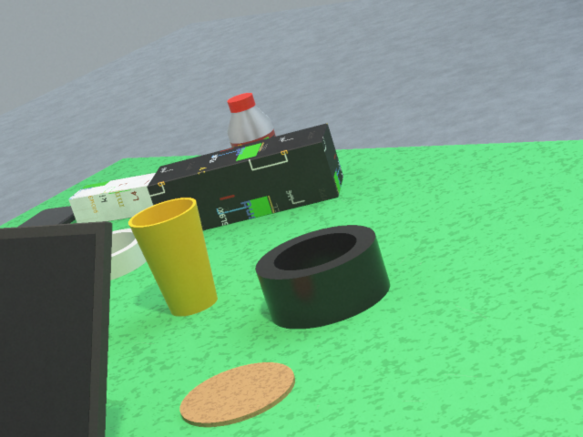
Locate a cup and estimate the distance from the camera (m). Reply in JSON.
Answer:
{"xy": [177, 254], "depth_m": 1.287}

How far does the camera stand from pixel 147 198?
1.658m

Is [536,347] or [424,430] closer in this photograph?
[424,430]

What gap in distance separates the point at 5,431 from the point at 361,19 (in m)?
5.392

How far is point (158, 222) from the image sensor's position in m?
1.335

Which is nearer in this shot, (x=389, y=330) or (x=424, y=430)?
(x=424, y=430)

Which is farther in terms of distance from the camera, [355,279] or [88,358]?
[355,279]

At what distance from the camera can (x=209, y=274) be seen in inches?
51.81

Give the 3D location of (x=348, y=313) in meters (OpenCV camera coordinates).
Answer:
(0.048, 0.081, 1.192)

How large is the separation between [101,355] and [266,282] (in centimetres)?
22.4

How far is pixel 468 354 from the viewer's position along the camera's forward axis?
105.9 centimetres

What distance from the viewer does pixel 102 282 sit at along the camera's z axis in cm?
102.5

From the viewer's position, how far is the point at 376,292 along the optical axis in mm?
1205

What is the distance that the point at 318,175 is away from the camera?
150.6 centimetres

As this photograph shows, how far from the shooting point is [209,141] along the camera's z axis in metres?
5.046

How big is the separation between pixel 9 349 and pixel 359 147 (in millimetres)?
3374

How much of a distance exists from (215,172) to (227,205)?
0.129ft

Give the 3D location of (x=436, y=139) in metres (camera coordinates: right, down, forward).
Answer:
(0.439, -0.238, 4.235)
